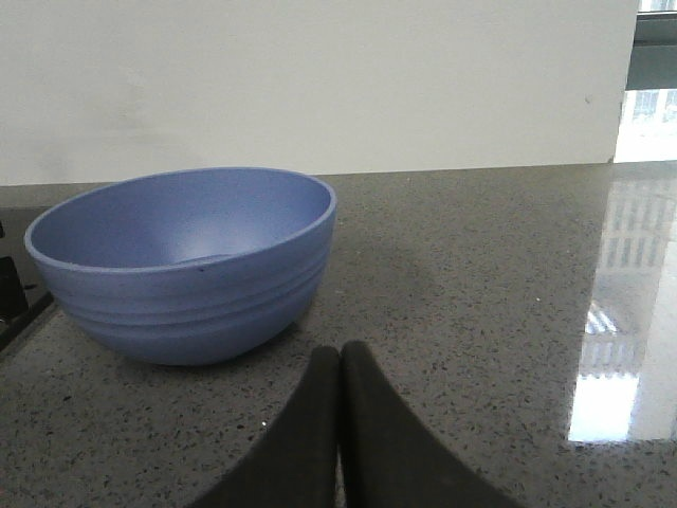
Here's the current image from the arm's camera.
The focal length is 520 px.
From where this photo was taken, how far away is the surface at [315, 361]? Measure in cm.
10.4 centimetres
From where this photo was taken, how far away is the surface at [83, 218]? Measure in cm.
28.9 centimetres
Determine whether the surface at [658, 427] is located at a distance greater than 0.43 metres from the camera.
No
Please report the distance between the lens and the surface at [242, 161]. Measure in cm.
58.1 centimetres
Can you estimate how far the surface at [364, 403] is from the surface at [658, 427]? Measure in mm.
186 millimetres
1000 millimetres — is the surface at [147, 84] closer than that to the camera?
Yes
